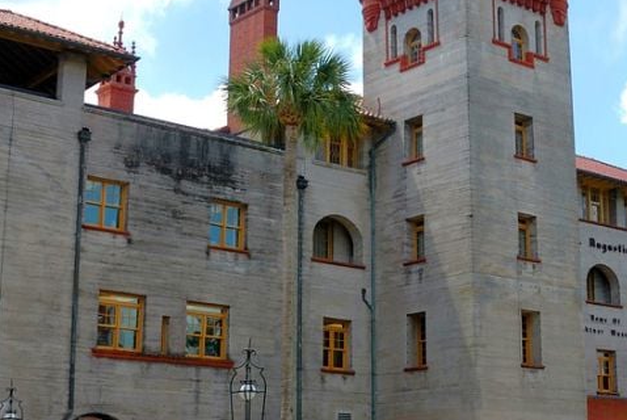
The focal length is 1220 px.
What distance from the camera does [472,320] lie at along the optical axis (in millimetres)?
39271

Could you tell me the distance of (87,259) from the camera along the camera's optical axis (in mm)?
36723

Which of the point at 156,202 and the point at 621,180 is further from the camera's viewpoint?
the point at 621,180

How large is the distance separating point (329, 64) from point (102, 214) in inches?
334

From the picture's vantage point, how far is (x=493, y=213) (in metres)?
40.4

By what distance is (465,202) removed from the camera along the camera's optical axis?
40131 millimetres

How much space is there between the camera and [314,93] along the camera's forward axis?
114 ft

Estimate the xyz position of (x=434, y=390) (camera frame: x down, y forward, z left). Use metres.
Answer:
(5.93, 40.26, -4.01)

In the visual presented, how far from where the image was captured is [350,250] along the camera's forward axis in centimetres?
4364

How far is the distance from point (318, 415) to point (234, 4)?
17.0 meters

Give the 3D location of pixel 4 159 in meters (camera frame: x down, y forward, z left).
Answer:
(-1.47, 35.48, 8.84)

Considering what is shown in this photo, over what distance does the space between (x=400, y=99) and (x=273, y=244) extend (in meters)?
7.21

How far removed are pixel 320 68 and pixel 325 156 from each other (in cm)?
852

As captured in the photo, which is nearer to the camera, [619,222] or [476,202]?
[476,202]

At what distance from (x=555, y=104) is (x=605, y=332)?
34.6ft

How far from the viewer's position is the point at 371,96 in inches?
1761

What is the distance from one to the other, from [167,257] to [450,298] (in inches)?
369

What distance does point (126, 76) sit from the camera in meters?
48.7

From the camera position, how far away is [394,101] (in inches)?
1721

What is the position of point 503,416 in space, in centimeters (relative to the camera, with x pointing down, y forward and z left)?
(661, 3911, -609)
